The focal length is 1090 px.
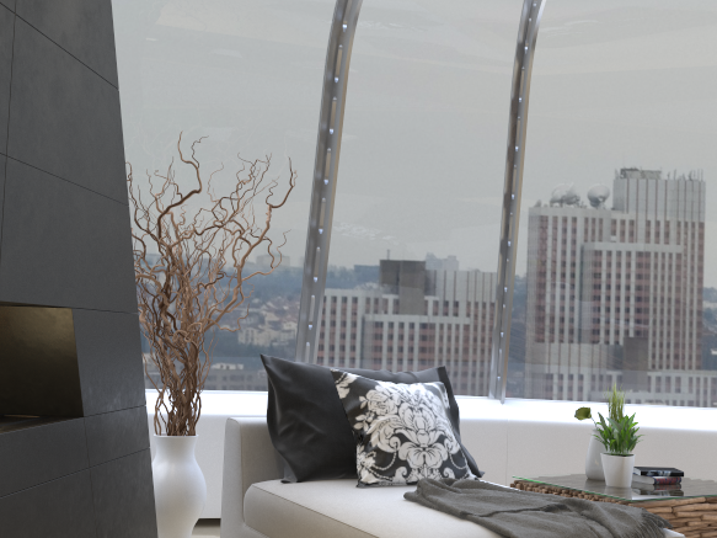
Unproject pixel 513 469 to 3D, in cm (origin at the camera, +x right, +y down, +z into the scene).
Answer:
(94, 122, 657)

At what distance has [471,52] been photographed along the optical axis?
21.5 ft

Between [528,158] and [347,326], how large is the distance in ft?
5.06

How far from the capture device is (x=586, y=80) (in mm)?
6548

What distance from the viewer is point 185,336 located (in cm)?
546

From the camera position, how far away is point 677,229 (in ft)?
21.5

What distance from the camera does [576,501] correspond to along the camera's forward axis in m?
4.01

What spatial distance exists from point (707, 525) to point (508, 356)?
91.1 inches

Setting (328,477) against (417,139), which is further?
(417,139)

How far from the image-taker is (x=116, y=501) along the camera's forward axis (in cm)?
452

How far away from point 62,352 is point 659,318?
13.1ft

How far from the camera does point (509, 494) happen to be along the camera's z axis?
13.7 feet

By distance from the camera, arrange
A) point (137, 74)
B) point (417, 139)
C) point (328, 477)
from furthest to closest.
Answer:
point (417, 139) > point (137, 74) > point (328, 477)

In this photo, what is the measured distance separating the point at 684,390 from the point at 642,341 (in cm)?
41

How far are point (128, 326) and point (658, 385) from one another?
3.63 m

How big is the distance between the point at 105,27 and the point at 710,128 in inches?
147

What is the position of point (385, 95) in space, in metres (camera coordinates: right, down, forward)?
(0.16, -1.04, 6.52)

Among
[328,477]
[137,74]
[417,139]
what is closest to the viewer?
[328,477]

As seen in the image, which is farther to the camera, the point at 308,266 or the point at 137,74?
the point at 308,266

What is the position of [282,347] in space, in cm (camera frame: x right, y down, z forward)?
(-47, 49, 676)

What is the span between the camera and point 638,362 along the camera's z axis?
6.81m

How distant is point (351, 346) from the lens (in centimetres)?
686
